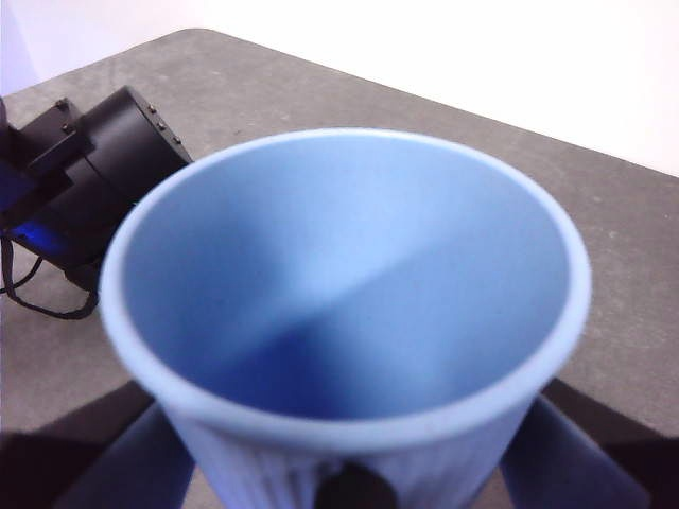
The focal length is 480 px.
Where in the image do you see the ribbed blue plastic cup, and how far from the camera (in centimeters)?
(350,319), 13.2 centimeters

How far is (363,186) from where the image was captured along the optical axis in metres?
0.11

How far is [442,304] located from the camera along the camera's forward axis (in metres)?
0.12

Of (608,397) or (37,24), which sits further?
(37,24)

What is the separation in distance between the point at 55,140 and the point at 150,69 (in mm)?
603

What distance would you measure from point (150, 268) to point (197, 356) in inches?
1.06

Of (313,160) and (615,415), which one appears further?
(313,160)

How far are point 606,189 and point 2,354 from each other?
0.72 meters

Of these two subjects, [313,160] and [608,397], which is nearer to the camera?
[313,160]

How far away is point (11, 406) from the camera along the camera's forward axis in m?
0.38

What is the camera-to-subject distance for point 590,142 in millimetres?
730

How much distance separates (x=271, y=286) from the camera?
0.398ft

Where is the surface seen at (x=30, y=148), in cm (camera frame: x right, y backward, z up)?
(-19.2, -29.1, 6.3)

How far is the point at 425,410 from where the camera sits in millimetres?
128

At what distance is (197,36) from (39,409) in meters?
0.79

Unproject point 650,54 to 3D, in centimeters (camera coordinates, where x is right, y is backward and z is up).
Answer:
(39.8, -62.9, 26.1)

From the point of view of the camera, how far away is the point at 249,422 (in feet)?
0.19

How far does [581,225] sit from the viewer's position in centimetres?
59.8
